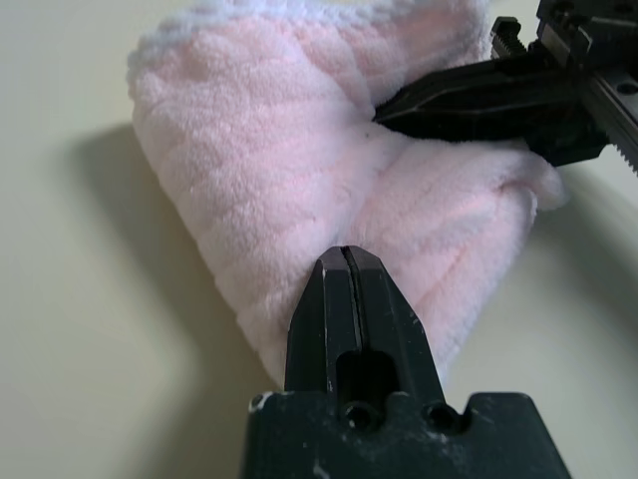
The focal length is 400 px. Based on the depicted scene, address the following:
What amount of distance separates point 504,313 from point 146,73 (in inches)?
6.31

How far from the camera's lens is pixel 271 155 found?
131 mm

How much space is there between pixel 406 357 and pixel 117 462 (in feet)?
0.26

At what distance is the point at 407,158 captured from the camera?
155 mm

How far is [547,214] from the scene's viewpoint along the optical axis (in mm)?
191

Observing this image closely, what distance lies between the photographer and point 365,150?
0.503ft

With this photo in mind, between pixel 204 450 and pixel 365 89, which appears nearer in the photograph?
pixel 204 450

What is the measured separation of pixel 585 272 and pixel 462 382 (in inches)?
3.66

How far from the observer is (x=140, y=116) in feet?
0.45

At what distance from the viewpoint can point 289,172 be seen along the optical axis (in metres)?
0.13

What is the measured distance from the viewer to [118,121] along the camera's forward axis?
14.6cm

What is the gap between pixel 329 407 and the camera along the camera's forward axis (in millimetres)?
62

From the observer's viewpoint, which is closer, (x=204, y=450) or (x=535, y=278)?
(x=204, y=450)

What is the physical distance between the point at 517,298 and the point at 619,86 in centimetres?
8.4

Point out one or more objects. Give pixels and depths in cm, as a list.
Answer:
- towel (249,150): 12.9 cm

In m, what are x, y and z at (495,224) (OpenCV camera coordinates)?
(0.064, -0.006, 0.142)

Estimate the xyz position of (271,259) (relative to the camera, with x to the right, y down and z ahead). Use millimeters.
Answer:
(-14, 5, 118)
